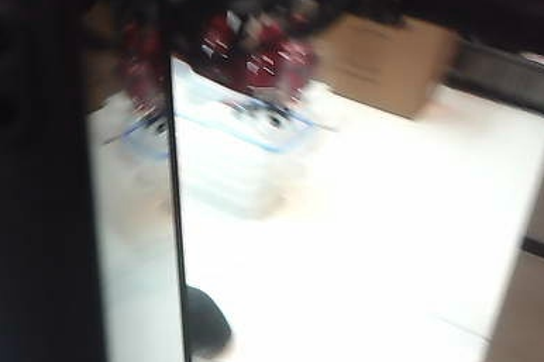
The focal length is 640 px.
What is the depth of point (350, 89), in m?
1.311
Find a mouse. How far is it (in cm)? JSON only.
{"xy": [207, 326], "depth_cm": 64.2}
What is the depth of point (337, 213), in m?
0.916
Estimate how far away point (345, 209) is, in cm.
92.7
